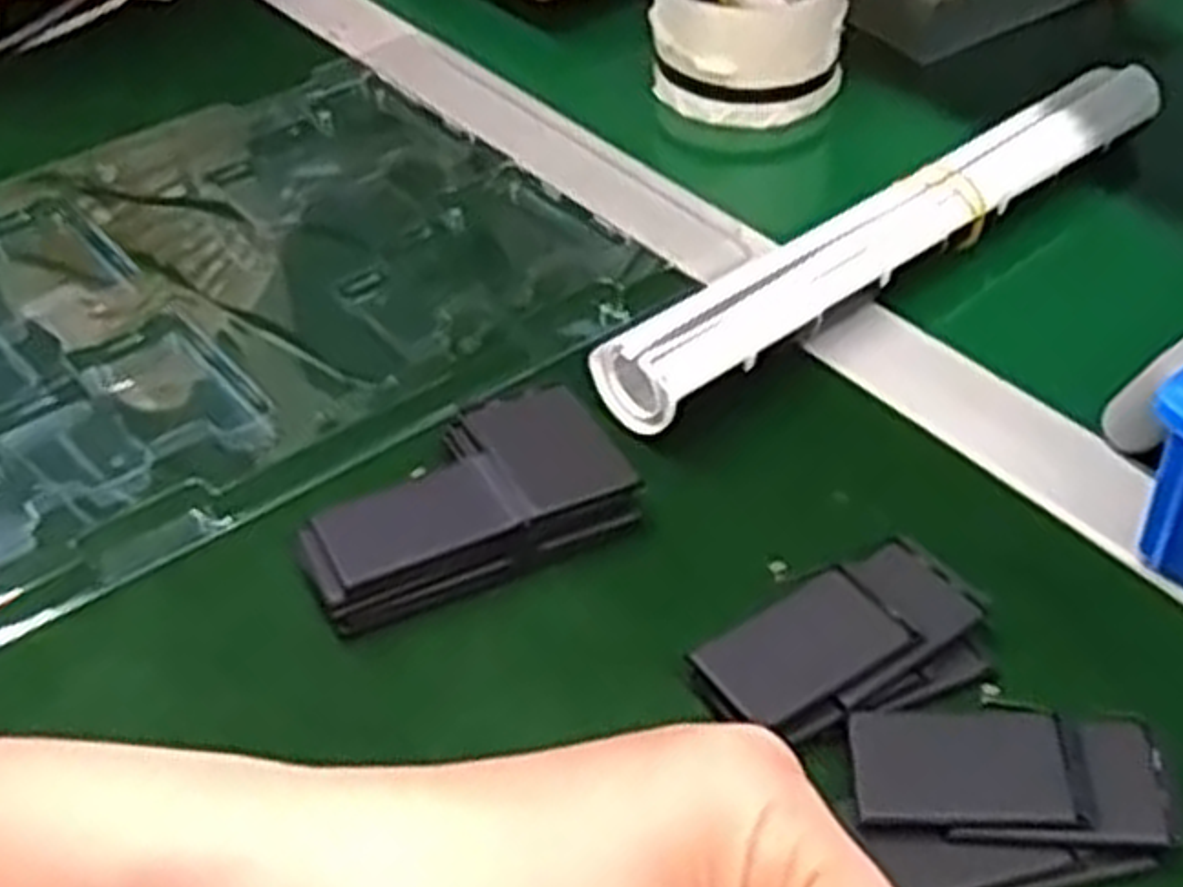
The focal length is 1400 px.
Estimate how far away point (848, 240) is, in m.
0.513
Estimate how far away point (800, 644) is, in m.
0.381
